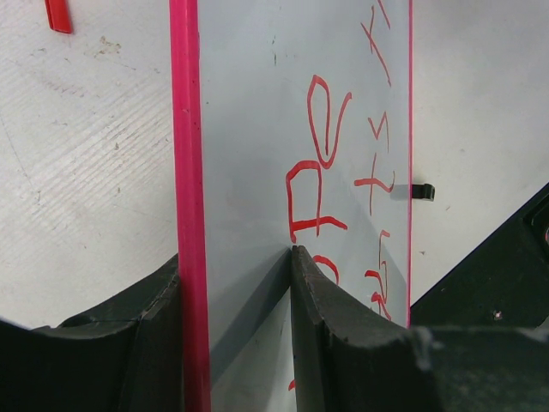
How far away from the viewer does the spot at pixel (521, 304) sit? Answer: 41 cm
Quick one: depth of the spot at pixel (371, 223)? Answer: 24 cm
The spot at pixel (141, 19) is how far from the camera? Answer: 28 cm
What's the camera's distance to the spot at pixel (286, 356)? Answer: 15 cm
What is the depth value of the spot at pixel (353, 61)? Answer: 20 cm
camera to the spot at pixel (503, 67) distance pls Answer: 37 cm
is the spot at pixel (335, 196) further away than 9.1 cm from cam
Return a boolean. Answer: true
